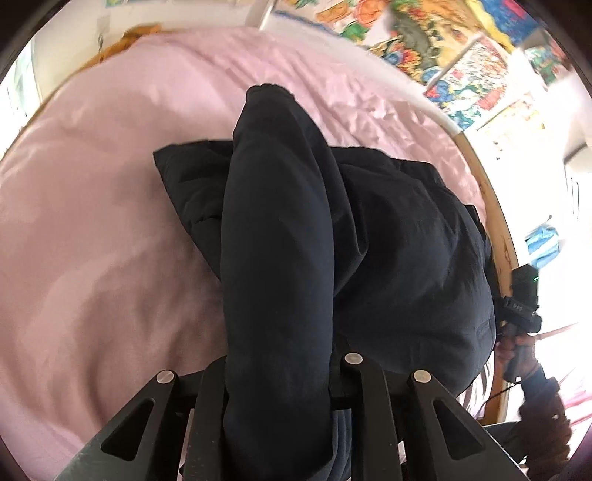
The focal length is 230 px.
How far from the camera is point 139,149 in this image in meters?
0.167

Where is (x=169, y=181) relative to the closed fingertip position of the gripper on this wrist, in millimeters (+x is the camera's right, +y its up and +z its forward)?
(-86, 87, 8)

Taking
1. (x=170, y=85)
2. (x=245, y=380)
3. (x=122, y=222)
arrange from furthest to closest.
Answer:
(x=170, y=85) > (x=122, y=222) > (x=245, y=380)

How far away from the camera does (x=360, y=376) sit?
6.9 cm

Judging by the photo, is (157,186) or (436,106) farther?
(436,106)

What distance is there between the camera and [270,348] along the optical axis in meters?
0.066

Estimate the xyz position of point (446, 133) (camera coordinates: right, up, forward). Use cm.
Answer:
(48.2, 38.2, 51.2)

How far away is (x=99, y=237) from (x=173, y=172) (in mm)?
74

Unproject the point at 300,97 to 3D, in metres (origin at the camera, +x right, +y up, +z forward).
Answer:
(0.016, 0.294, 0.349)

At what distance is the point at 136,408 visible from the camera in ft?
0.157

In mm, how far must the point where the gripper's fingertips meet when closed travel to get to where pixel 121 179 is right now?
181

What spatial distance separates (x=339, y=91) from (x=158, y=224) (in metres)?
0.456

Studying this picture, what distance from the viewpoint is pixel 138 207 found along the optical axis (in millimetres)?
151

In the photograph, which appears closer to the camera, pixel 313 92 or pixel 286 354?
pixel 286 354

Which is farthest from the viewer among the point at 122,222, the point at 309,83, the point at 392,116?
the point at 392,116

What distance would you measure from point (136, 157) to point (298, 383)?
0.732ft

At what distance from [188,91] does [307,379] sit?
0.333 meters

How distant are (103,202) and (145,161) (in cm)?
5.9

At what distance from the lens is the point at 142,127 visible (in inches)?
6.75

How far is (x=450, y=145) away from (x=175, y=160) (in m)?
0.699

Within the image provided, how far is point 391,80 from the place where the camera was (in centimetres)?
50.1

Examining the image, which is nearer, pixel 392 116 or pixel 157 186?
pixel 157 186

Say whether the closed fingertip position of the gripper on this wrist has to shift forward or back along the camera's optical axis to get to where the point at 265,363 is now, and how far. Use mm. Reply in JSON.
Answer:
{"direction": "back", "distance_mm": 67}

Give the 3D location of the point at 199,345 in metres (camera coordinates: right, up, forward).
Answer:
(-0.060, -0.058, 0.132)

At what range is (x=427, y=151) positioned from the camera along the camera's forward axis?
18.24 inches

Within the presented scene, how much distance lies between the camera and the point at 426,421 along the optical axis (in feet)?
0.142

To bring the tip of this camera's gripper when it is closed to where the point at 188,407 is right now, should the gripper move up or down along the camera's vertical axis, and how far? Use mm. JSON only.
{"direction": "down", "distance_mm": 20}
